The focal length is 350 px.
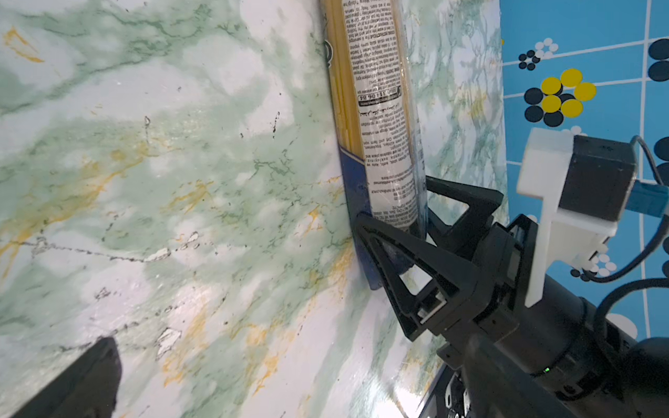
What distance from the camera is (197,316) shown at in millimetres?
166

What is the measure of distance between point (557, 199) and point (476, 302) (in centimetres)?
6.7

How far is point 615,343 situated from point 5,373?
0.297 metres

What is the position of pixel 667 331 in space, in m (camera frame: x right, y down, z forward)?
(0.524, 0.176, 0.674)

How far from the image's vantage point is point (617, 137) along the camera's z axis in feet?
2.013

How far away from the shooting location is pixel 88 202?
121 mm

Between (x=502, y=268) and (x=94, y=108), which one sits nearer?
(x=94, y=108)

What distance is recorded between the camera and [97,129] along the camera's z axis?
0.119 metres

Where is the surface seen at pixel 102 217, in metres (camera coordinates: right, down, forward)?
(-0.088, 0.003, 0.125)

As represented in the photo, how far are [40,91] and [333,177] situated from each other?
0.171 metres

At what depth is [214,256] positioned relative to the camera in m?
0.170

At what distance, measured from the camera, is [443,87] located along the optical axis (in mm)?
397

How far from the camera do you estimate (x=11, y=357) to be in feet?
0.360

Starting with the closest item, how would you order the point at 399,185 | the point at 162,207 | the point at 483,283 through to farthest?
1. the point at 162,207
2. the point at 483,283
3. the point at 399,185

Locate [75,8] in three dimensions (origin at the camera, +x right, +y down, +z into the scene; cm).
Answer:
(-9.2, -6.6, 10.7)

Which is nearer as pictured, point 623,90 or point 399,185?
point 399,185

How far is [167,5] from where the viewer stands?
134 millimetres

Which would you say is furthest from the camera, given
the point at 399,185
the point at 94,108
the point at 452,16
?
the point at 452,16

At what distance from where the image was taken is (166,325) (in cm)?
15.4

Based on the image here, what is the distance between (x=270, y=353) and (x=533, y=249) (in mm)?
177

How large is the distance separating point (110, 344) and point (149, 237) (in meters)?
0.057

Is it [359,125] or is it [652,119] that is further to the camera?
[652,119]

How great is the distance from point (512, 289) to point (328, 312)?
111 mm
